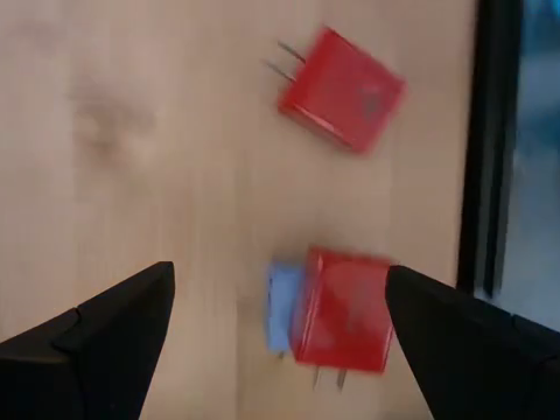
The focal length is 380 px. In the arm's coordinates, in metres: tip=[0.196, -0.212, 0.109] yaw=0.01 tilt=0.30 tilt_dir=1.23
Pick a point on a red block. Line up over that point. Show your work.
Red block: at (342, 328)
Where the gripper would land: (240, 232)
Gap right in the image: about 0.045 m
Gap up in the image: about -0.042 m
Image right, in the arm's axes = (cos(yaw), sin(yaw)) = (cos(0.01), sin(0.01)) = (1.000, 0.010)
Image up, in the arm's axes = (-sin(yaw), cos(yaw)) = (-0.010, 1.000)
Move = gap right * image right + gap up * image up = 0.045 * (1.000, 0.010) + (-0.042) * (-0.010, 1.000) = (0.045, -0.042) m
Goal = tip + move = (0.196, -0.212) + (0.045, -0.042) = (0.241, -0.254) m
Length of the move = sqrt(0.045^2 + (-0.042)^2) = 0.062 m
Lined up before the move (within 0.02 m)? 0.062 >= 0.02, so no
